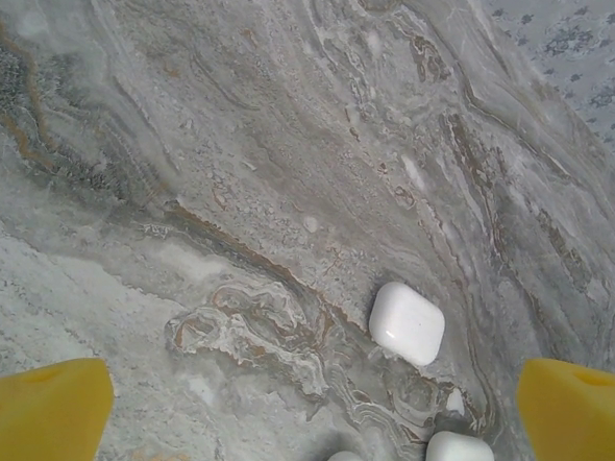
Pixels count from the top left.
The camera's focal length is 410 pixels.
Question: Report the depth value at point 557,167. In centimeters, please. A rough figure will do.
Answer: Around 48 cm.

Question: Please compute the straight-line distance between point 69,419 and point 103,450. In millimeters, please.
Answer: 125 mm or so.

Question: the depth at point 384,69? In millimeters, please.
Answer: 333 mm, roughly.

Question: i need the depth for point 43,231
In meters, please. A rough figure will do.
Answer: I'd estimate 0.18 m.

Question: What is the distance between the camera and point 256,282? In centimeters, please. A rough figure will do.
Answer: About 23 cm.

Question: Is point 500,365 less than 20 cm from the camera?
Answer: no

